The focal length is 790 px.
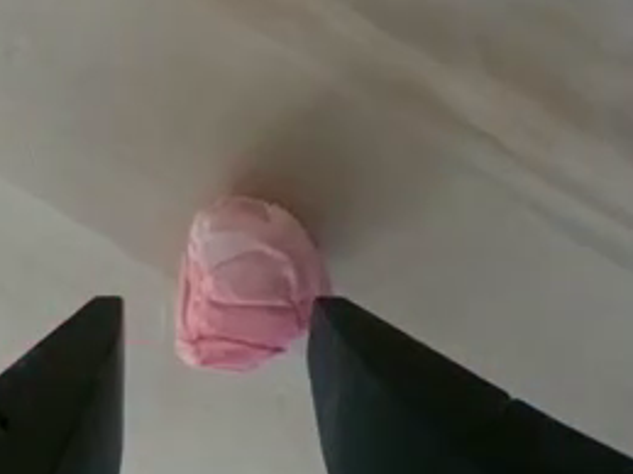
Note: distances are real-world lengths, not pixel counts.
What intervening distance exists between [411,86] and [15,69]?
69 mm

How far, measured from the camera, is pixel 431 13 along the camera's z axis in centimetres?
13.4

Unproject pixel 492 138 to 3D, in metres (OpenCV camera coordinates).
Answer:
(0.029, -0.017, 0.144)

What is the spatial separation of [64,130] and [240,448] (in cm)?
7.9

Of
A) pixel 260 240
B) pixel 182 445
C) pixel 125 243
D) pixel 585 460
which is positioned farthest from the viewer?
pixel 182 445

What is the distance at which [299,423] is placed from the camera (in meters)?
0.171

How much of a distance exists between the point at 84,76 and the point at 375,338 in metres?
0.074

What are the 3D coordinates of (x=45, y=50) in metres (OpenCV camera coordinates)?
(-0.048, -0.033, 0.133)

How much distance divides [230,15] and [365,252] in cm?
5.1

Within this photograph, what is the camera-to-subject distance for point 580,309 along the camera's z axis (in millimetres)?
161

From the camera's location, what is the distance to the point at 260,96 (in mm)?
139

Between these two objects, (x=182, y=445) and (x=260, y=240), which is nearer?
(x=260, y=240)

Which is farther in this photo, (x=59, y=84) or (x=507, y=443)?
(x=59, y=84)

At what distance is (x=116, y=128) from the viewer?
0.459 feet

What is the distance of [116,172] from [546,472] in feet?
0.324

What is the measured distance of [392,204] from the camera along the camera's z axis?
149mm

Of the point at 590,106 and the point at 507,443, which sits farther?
the point at 590,106

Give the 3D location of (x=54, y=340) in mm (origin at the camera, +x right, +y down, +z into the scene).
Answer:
(-29, 12, 85)

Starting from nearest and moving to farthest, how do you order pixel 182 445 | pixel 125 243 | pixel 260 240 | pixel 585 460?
pixel 585 460 < pixel 260 240 < pixel 125 243 < pixel 182 445

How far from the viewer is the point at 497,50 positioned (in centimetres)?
13.7

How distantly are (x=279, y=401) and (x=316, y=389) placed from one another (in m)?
0.064

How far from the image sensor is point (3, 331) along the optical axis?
0.158 metres

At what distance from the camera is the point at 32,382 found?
2.93 inches
